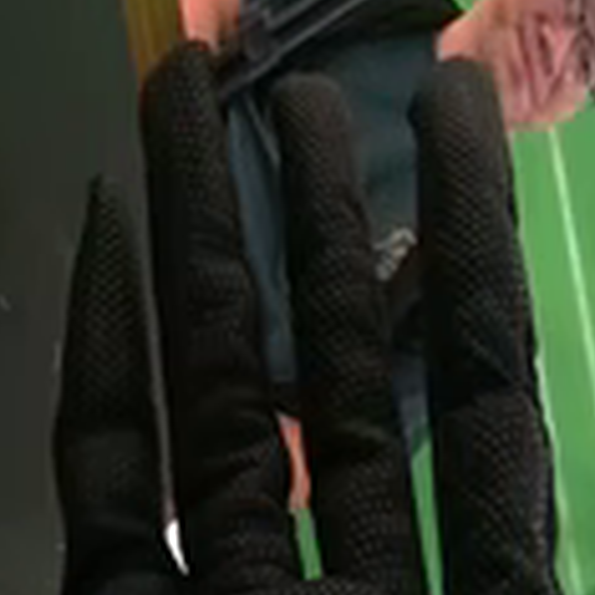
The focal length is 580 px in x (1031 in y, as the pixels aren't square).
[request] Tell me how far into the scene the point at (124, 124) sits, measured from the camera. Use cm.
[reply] Estimated at 35.6 cm.
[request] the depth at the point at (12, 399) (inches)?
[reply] Close to 8.7 in.
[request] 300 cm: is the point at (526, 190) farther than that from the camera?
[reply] nope
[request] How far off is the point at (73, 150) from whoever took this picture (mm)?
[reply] Depth: 296 mm.
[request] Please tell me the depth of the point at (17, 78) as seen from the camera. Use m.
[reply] Estimated at 0.262 m.
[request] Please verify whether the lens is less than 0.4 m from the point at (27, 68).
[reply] yep
